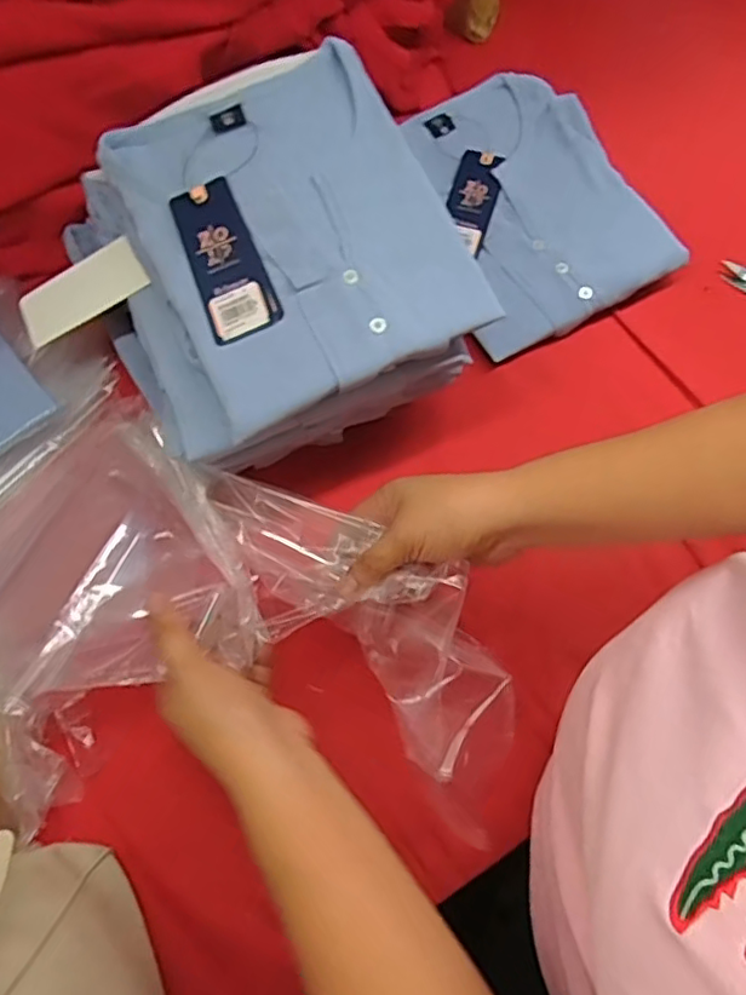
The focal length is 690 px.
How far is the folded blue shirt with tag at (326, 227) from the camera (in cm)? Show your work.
Endpoints: (214, 101), (351, 423)
Real span ≈ 24.7 cm
Span in pixels = sqrt((351 - 214)^2 + (423 - 101)^2) = 350 px
Depth = focal length * real span / span in pixels = 690 * 24.7 / 350 = 48.7 cm
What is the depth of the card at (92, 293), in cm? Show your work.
Endpoints: (25, 328), (137, 259)
Real span ≈ 10.0 cm
Span in pixels = sqrt((137 - 25)^2 + (328 - 259)^2) = 132 px
Depth = focal length * real span / span in pixels = 690 * 10.0 / 132 = 52.3 cm
